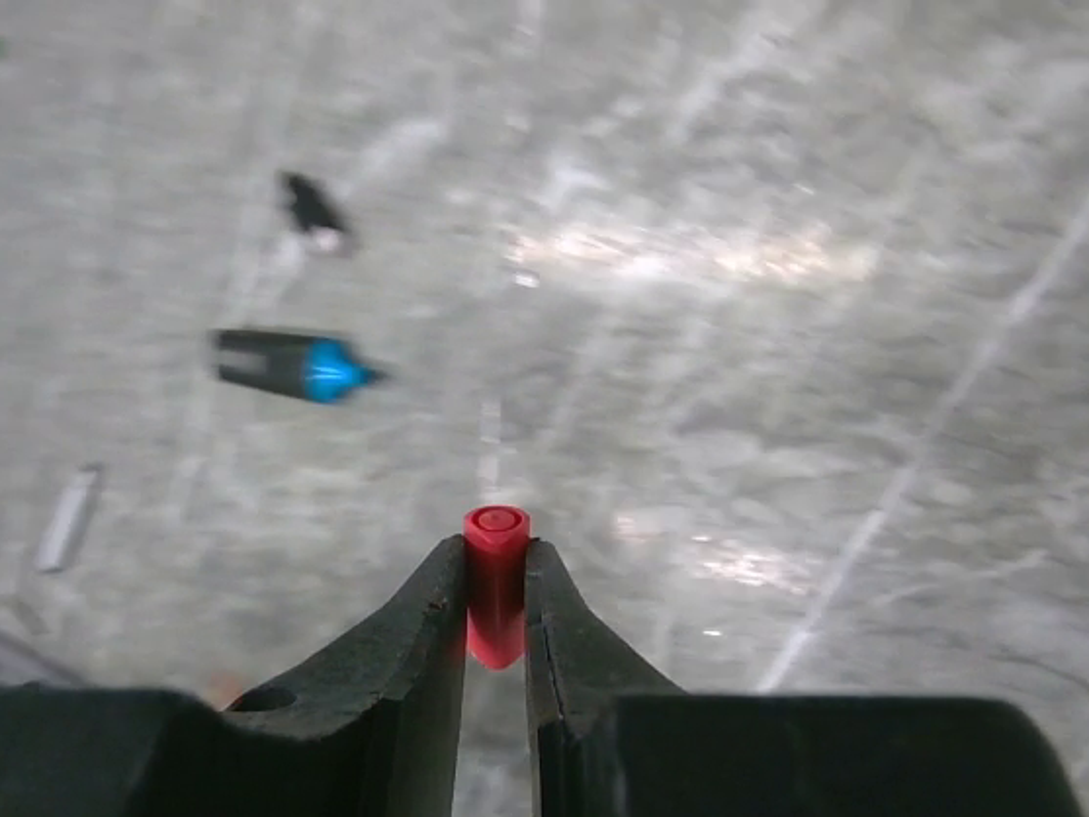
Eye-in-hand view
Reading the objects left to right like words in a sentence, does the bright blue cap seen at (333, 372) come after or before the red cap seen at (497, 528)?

Before.

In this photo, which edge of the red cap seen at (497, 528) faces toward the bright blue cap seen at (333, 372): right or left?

Left.

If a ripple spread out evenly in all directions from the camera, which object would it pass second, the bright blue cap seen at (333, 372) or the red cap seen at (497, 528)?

The bright blue cap.

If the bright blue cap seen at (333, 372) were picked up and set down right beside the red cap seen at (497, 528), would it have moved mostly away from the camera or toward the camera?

Toward the camera.

